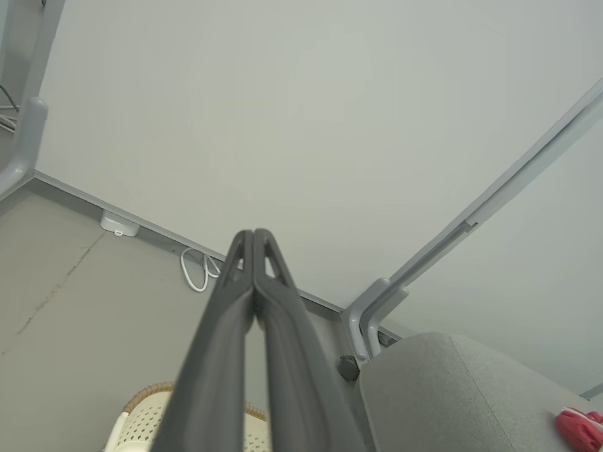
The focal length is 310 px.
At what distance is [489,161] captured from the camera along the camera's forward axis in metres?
0.76

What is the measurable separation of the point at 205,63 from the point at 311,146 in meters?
0.28

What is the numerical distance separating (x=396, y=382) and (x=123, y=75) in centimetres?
81.0

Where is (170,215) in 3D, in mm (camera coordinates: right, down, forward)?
(-321, -27, 732)

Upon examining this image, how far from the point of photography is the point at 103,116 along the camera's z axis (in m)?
0.59

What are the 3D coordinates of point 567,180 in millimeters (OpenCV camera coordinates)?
(644, -110, 808)

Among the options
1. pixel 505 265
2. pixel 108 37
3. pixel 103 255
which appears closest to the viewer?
pixel 108 37

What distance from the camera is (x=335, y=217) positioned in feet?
2.60

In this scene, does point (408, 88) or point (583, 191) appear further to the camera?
point (583, 191)

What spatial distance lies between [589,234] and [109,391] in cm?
120.8

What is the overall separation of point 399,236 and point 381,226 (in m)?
0.06

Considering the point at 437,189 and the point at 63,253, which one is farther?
the point at 437,189

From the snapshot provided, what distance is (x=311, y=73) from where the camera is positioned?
60.2 centimetres

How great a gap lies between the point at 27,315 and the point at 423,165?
0.85 metres

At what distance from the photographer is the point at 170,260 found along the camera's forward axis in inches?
31.10

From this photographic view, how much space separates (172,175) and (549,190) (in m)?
0.91

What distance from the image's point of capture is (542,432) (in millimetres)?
508

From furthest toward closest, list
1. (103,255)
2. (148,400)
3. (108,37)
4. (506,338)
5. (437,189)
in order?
(506,338) > (437,189) > (103,255) > (108,37) > (148,400)

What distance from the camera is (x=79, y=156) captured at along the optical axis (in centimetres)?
62.2

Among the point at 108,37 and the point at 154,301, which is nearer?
the point at 108,37

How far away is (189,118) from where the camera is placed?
24.15 inches

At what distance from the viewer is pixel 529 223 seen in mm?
870

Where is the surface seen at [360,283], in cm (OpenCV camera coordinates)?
(16.9, 16.5, 93.1)
